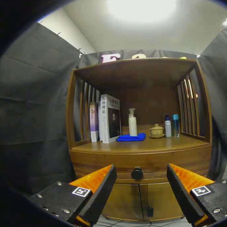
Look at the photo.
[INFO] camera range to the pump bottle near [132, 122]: 57.5 cm
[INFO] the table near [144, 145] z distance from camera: 39.7 cm
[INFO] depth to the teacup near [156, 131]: 51.6 cm
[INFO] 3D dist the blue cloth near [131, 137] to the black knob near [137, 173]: 26.4 cm
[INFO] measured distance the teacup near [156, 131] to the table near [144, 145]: 16.2 cm
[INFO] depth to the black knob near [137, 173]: 26.6 cm
